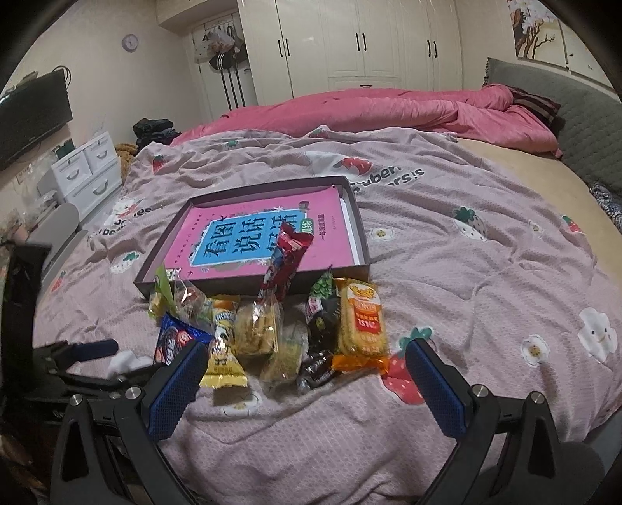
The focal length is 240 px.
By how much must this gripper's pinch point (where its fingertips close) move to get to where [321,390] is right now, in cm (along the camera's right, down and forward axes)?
(1.0, 6.0, 5.0)

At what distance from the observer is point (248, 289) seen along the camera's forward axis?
26.1 cm

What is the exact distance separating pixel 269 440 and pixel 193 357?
11.9 centimetres

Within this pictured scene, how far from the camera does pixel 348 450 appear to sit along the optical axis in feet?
0.46

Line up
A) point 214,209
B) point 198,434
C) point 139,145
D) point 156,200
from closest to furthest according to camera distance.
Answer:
1. point 198,434
2. point 214,209
3. point 156,200
4. point 139,145

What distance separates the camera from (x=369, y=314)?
20.7 centimetres

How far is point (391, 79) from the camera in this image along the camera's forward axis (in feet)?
6.06

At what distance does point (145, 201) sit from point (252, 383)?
20.90 inches

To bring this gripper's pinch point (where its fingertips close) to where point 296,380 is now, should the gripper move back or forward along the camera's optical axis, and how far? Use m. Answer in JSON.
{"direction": "forward", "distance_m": 0.055}

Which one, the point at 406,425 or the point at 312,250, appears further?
the point at 312,250

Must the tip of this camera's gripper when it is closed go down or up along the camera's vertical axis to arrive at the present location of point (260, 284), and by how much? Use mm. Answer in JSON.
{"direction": "up", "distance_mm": 23}

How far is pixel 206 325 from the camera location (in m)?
0.21

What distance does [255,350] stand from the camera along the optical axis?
0.610ft

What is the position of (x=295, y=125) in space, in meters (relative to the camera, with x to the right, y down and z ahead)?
(-0.040, -0.471, 0.666)

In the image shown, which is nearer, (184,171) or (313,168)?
(313,168)

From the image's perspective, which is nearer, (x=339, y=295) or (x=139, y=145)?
(x=339, y=295)

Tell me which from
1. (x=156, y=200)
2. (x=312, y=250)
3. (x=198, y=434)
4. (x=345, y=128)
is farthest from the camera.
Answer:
(x=345, y=128)

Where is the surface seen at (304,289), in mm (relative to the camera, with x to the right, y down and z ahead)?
(-4, 19, 259)

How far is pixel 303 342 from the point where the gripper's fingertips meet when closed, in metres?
0.07

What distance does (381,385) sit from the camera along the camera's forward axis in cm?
17.0

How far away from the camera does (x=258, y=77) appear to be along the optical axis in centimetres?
191.8

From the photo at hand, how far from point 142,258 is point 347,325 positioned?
0.38 m

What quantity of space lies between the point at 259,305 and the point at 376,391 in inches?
4.73

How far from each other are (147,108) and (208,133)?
6.097 ft

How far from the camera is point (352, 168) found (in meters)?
0.43

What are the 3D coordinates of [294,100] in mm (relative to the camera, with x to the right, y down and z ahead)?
(-71, -874, 984)

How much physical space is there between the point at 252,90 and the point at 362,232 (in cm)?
332.2
